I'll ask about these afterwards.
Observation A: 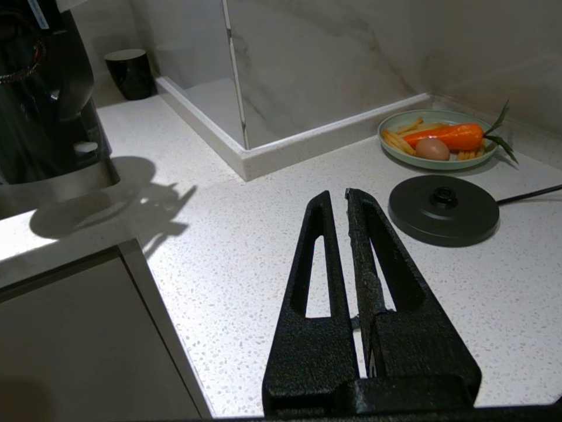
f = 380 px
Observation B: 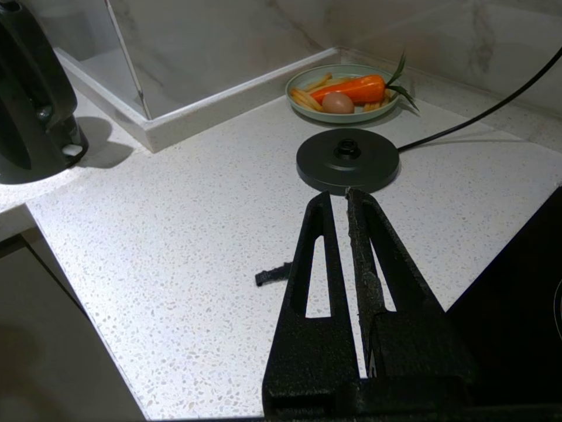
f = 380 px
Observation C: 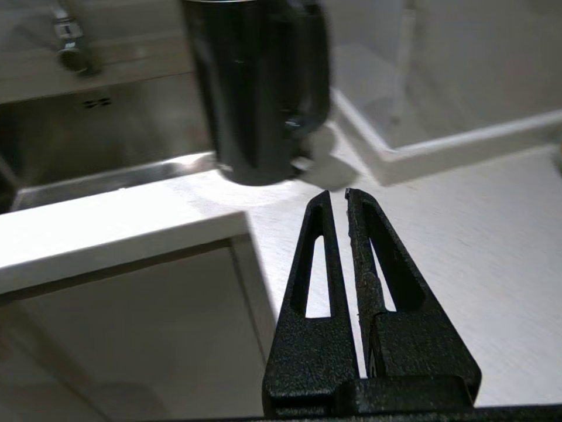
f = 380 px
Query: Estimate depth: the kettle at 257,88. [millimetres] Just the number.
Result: 427
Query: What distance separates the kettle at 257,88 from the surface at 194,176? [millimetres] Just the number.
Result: 171
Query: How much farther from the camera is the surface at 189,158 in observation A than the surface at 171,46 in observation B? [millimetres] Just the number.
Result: 134
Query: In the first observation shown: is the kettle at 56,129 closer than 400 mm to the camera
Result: No
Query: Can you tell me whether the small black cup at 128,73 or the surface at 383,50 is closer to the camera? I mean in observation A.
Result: surface at 383,50
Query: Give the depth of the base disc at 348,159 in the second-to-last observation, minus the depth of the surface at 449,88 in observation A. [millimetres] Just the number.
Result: -190
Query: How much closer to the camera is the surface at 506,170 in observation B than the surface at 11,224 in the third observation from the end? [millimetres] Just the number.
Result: 82
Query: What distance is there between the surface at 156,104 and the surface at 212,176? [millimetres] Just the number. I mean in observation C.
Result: 426
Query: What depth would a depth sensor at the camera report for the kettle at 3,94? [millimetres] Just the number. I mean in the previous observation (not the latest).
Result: 499
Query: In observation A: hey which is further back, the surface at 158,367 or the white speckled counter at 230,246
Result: surface at 158,367
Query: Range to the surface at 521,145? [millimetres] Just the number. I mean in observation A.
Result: 583
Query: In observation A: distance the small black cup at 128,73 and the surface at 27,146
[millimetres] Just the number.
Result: 487
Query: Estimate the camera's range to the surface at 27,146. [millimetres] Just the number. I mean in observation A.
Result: 470
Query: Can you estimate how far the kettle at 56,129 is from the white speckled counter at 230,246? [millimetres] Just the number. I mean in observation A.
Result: 250
